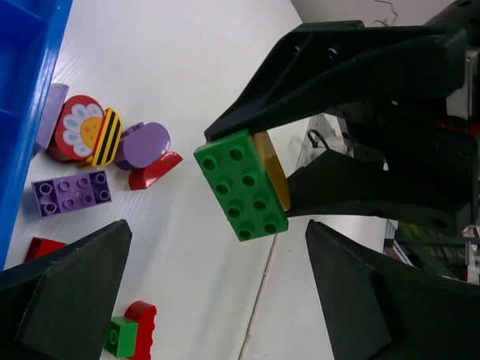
Turning the photo 90 degrees so its left edge becomes the bottom, would the purple brick at (58, 91) be above or below the gripper? Answer: Below.
Setting something down next to the purple brick at (58, 91) but not between the purple brick at (58, 91) and the green brick at (231, 165), which side of the purple brick at (58, 91) should it go, right or left? Answer: Left.
In OpenGL-style texture coordinates with v = 0 at the bottom of the image, which has the greater v, the green brick at (231, 165) or the purple brick at (58, 91)? Answer: The purple brick.
Measuring in pixels up from the bottom edge of the photo, is the green brick at (231, 165) at a lesser height than the purple brick at (58, 91)? Answer: Yes.
